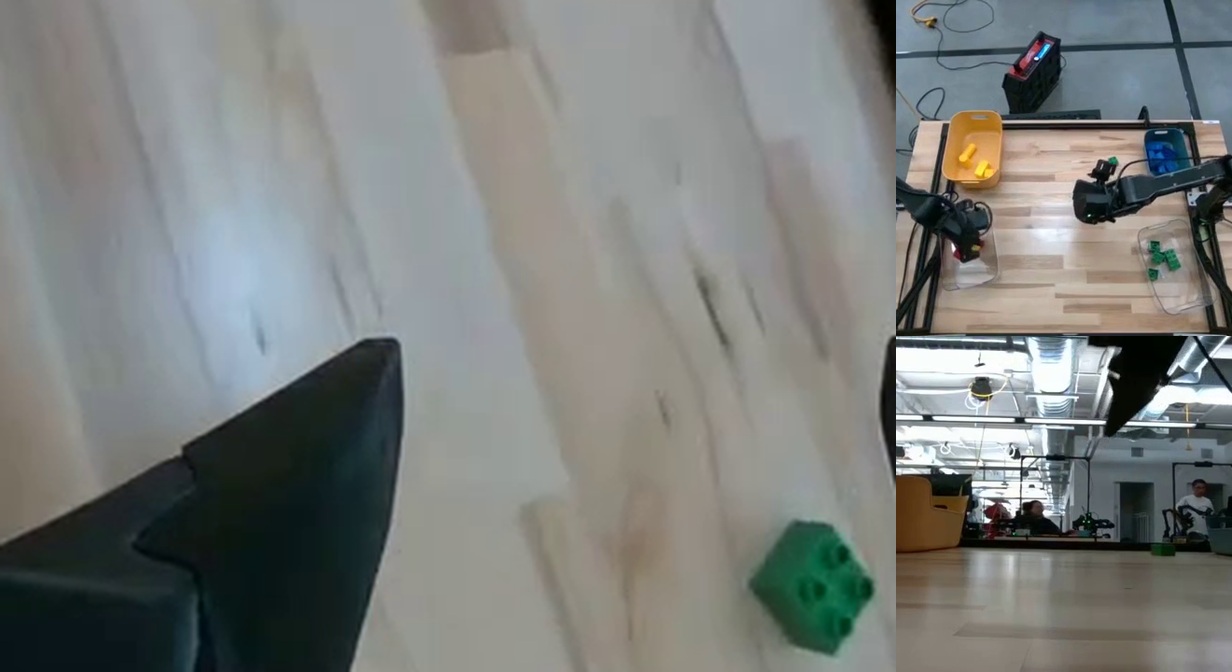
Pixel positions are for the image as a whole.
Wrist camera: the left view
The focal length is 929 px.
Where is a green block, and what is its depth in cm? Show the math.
Position in the image: (815, 582)
Edge pixels: (776, 626), (851, 551)
Size in pixels = sqrt((851 - 776)^2 + (626 - 551)^2) = 106 px
True size ≈ 3.7 cm
Depth = focal length * true size / size in pixels = 929 * 3.7 / 106 = 32.4 cm
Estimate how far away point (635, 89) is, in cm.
35.4
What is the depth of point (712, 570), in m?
0.325
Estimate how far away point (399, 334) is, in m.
0.287
